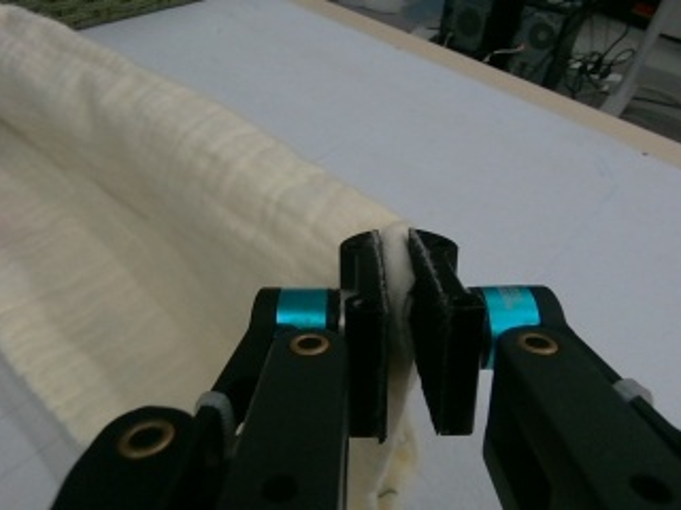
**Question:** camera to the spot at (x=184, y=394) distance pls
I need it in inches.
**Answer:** The spot at (x=184, y=394) sits about 6.3 in away.

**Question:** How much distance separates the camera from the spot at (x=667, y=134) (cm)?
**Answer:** That's 155.0 cm.

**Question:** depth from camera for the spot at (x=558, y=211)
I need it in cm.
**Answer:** Estimated at 24.2 cm.

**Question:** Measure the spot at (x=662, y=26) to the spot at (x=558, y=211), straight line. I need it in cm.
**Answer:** Estimated: 162.4 cm.

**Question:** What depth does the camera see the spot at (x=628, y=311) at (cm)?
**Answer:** Roughly 19.8 cm.

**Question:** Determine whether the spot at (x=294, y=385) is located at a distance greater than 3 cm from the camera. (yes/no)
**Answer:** yes

